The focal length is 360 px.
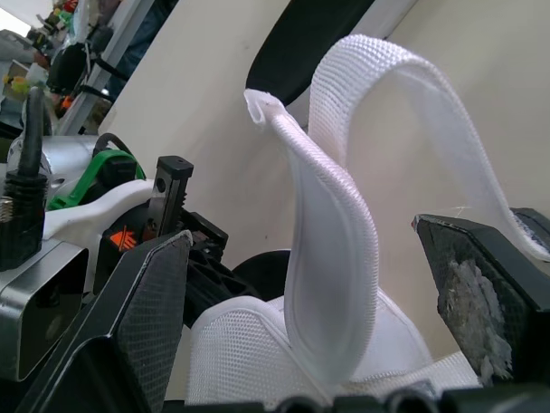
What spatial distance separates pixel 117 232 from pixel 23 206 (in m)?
0.05

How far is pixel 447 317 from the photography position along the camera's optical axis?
8.7cm

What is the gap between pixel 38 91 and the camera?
0.435ft

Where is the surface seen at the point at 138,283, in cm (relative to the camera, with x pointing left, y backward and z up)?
(2.7, -6.9, -1.5)

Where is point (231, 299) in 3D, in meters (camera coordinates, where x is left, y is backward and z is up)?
(0.018, -0.146, -0.039)

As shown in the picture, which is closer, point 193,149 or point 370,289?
point 370,289

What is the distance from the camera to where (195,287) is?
165 millimetres

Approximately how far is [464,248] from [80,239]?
150mm

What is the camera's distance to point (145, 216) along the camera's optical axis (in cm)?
17.2

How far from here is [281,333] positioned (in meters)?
0.13

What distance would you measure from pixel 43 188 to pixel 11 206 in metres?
0.01

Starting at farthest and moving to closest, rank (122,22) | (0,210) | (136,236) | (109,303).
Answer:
(122,22) > (136,236) > (0,210) > (109,303)

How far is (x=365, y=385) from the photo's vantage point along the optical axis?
4.16 inches

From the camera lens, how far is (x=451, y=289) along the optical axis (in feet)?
0.27

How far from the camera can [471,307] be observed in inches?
2.94

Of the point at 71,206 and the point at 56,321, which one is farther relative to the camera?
the point at 71,206

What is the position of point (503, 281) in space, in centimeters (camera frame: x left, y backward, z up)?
(-4.3, -6.5, -1.4)

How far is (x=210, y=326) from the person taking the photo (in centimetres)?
14.5

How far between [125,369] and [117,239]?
0.11 metres

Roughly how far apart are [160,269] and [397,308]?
0.353 ft

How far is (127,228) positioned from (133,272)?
0.342ft

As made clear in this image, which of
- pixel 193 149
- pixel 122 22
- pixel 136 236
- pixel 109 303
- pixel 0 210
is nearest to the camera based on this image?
pixel 109 303

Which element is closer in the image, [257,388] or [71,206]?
[257,388]
